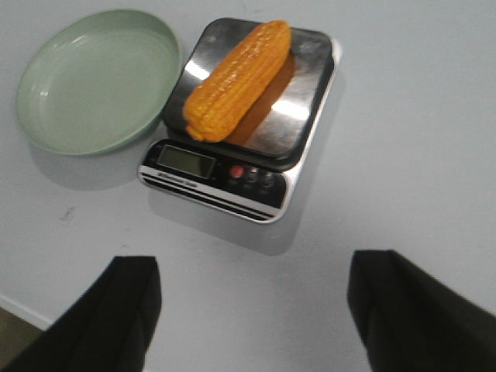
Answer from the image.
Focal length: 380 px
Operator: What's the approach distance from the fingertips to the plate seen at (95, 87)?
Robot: 35.0 centimeters.
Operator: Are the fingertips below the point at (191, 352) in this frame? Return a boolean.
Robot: False.
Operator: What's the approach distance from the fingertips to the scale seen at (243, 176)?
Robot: 21.6 centimeters.
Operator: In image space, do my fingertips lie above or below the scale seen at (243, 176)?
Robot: Below.
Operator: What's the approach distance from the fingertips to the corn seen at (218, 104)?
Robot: 21.2 centimeters.
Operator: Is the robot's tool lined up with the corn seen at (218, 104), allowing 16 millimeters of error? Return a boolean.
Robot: False
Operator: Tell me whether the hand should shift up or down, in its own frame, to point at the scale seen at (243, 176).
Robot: Down.
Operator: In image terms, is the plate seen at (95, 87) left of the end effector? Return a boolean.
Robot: True
